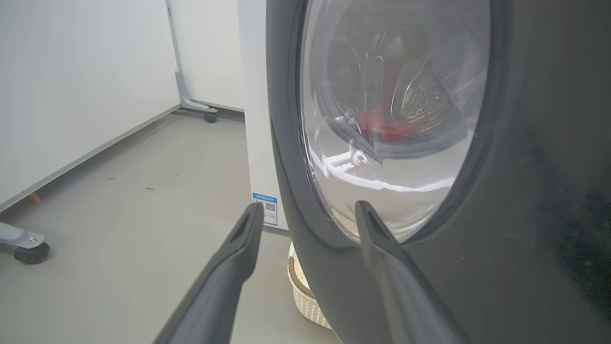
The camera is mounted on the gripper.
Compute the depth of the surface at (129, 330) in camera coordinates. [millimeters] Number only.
413

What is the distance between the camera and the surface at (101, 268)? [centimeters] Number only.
50.4

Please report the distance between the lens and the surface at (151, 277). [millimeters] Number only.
502

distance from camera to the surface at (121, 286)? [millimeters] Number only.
477

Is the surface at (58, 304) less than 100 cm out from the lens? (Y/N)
Y

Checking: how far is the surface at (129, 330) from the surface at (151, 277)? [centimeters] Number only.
10.8

